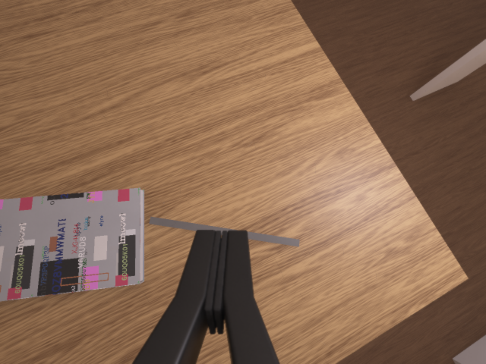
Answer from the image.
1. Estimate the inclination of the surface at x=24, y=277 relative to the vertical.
90 deg.
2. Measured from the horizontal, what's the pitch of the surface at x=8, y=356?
0 deg.
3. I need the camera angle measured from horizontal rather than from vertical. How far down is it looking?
76 deg.
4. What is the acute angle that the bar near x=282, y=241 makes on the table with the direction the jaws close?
8 deg.
